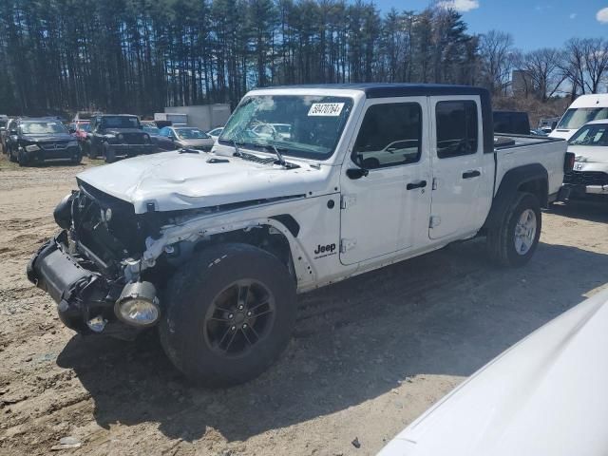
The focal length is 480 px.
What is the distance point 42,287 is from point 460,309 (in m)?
3.75

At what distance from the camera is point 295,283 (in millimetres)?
3801

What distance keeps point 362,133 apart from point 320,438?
2.36m

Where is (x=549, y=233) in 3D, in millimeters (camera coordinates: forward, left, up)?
(7777, -3977, -85)

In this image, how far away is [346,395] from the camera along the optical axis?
10.8ft

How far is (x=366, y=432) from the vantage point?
294 cm

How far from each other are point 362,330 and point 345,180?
1358mm

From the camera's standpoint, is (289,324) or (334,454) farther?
(289,324)

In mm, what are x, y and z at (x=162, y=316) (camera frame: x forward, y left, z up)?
(3029, 890, -560)

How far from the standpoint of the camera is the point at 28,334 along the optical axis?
4031 mm

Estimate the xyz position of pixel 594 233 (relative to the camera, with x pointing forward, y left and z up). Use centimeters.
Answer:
(771, -466, -8)

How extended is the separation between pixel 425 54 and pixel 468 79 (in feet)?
22.5

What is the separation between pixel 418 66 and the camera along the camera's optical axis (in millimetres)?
65625

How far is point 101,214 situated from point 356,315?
240cm

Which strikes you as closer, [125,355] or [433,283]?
[125,355]

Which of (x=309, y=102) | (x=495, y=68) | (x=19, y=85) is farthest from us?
(x=495, y=68)

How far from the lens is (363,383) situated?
11.3 ft

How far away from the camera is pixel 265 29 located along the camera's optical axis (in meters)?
60.7

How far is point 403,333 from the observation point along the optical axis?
165 inches

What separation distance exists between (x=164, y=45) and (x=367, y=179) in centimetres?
6640

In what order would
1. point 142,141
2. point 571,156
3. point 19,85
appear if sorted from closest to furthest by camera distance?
point 571,156, point 142,141, point 19,85

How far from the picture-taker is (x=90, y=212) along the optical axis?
3955mm

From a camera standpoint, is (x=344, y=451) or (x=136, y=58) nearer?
(x=344, y=451)
